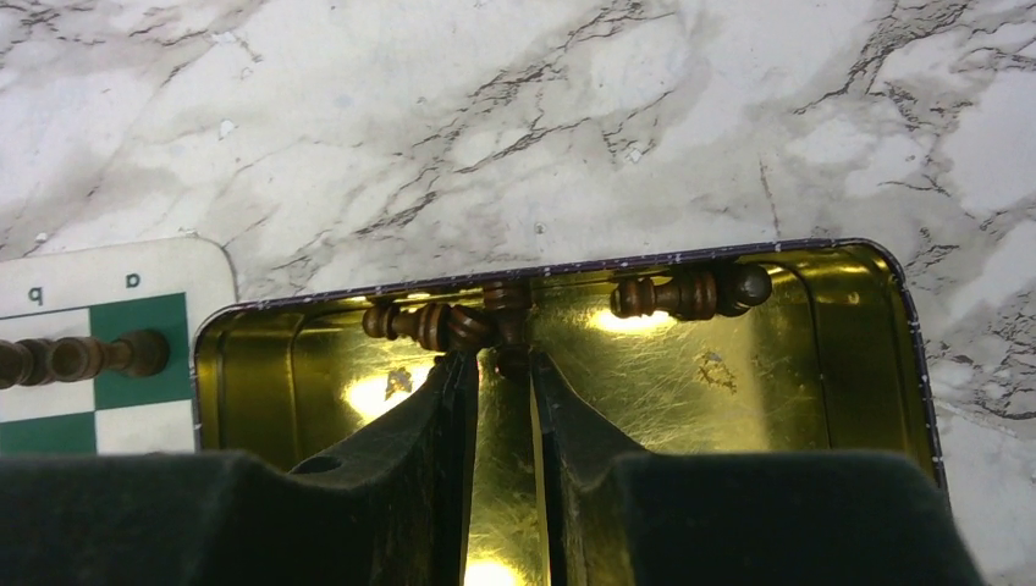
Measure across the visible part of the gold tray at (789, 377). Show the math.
Real size ~ 16.9 cm
Edges: (196, 346), (922, 363)
Size in the image = sqrt((922 - 196)**2 + (363 - 346)**2) = 726 px
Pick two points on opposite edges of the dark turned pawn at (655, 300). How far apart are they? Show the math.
Real size ~ 3.0 cm
Edges: (611, 305), (716, 294)
Size in the image = sqrt((716 - 611)**2 + (305 - 294)**2) = 106 px
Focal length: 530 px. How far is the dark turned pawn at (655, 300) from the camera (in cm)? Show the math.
Depth = focal length * real size / size in the image = 530 * 3.0 / 106 = 15.0 cm
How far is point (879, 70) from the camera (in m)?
0.17
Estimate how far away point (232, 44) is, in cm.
19.1
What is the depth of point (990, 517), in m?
0.16
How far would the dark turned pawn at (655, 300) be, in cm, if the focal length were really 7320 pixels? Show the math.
Depth = focal length * real size / size in the image = 7320 * 3.0 / 106 = 207.2 cm
